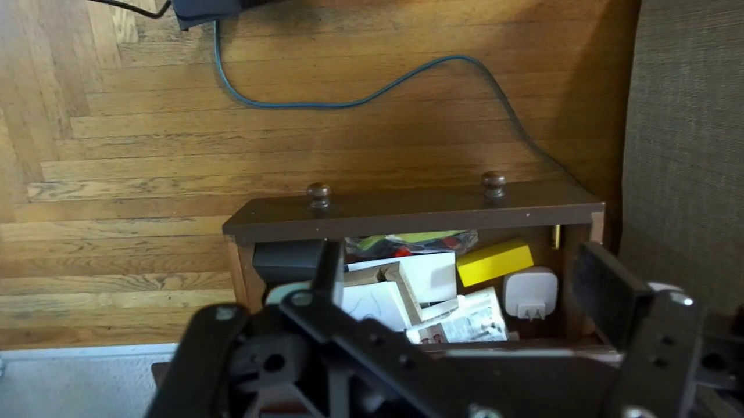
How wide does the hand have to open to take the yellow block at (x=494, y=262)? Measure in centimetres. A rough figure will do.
4 centimetres.
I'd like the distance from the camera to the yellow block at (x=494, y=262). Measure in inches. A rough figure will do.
19 inches.
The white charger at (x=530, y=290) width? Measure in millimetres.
62 millimetres.
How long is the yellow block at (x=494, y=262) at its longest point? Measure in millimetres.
82 millimetres.
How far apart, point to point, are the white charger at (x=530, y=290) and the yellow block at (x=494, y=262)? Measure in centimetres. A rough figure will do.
6 centimetres.
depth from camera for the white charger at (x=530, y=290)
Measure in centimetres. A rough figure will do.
49 centimetres.
